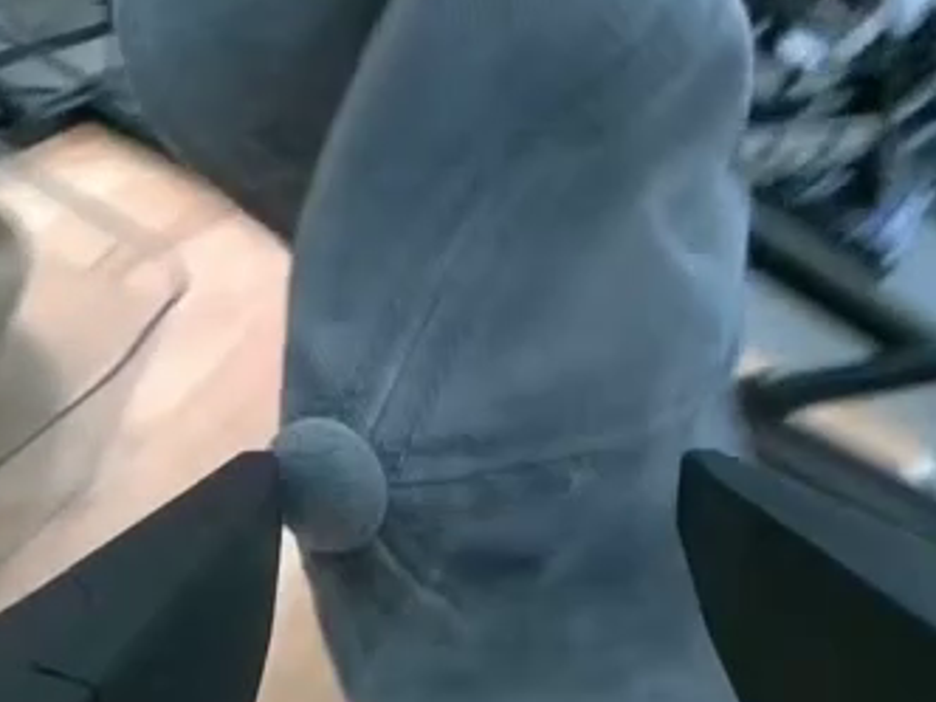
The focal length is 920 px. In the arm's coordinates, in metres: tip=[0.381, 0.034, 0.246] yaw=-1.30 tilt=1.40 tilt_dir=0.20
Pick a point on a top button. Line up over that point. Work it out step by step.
Top button: at (319, 480)
Where the gripper would land: (439, 528)
Offset right in the image ~ -0.017 m
Offset up in the image ~ -0.001 m
Image right, in the arm's axes = (cos(yaw), sin(yaw)) = (cos(-1.30), sin(-1.30)) = (0.267, -0.964)
Image up, in the arm's axes = (-sin(yaw), cos(yaw)) = (0.964, 0.267)
Move = offset right * image right + offset up * image up = -0.017 * (0.267, -0.964) + (-0.001) * (0.964, 0.267) = (-0.006, 0.016) m
Goal = tip + move = (0.381, 0.034) + (-0.006, 0.016) = (0.375, 0.050) m
Distance to move = sqrt((-0.006)**2 + 0.016**2) = 0.017 m
Lined up already (within 0.02 m)? 0.017 < 0.02, so yes
